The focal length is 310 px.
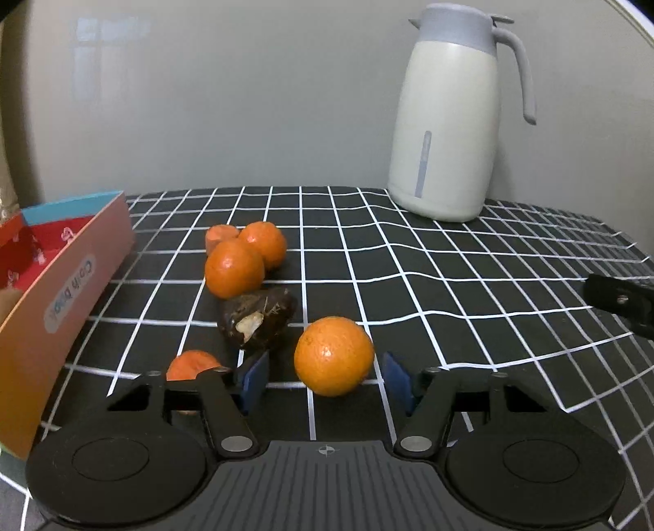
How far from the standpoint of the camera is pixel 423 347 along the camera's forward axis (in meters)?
0.180

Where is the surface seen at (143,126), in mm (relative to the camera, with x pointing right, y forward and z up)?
(-286, 368, 241)

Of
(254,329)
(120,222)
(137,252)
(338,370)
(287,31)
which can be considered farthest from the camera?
(287,31)

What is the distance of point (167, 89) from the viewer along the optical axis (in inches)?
13.39

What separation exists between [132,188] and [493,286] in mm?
536

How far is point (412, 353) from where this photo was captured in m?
0.177

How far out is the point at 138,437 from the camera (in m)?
0.055

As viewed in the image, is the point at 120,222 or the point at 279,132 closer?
the point at 120,222

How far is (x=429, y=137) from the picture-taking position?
11.47 inches

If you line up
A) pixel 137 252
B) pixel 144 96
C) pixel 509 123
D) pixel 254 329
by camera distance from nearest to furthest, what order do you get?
pixel 254 329 → pixel 137 252 → pixel 144 96 → pixel 509 123

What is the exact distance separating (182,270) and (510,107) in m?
0.521

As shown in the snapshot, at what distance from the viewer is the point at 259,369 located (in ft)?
0.400

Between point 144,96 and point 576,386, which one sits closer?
point 576,386

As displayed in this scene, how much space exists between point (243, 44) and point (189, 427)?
446mm

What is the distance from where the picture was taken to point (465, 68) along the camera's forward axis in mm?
240

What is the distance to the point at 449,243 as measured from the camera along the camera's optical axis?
0.991 feet

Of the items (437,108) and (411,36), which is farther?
(411,36)

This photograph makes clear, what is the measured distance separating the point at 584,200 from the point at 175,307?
0.731 m

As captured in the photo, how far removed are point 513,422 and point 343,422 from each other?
0.095 metres

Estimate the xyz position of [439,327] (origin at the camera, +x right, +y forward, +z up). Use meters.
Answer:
(0.075, 0.194, -0.031)

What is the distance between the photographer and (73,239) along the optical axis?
159mm

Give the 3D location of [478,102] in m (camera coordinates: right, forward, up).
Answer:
(0.164, 0.259, 0.194)

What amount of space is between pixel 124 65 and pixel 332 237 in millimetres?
431
